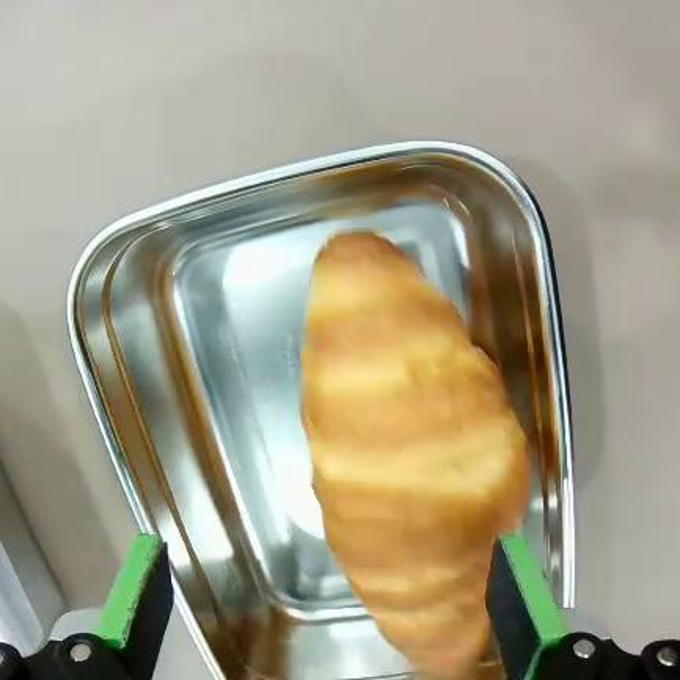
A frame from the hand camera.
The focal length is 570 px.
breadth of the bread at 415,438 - 6.0 centimeters
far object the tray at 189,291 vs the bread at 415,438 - The tray
